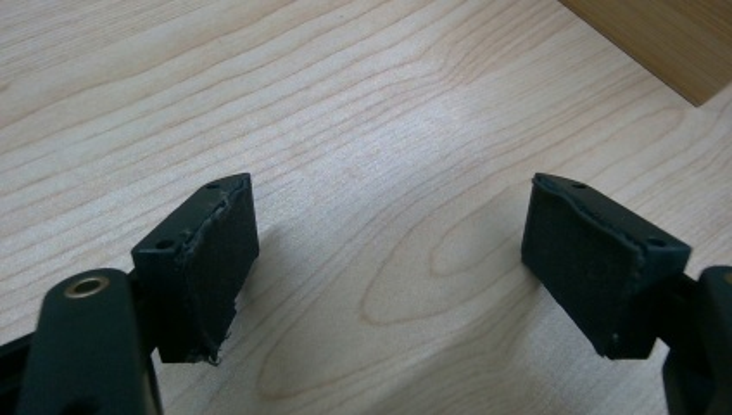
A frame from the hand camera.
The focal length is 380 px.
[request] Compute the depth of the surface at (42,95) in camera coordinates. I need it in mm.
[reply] about 123 mm
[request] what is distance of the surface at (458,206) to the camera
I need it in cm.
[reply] about 10.8 cm
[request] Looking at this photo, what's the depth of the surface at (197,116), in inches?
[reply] about 4.7 in
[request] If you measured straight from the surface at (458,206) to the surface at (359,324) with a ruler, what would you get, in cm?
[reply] about 4.3 cm
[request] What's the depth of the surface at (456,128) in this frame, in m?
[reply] about 0.120 m
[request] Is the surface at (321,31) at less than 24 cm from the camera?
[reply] yep
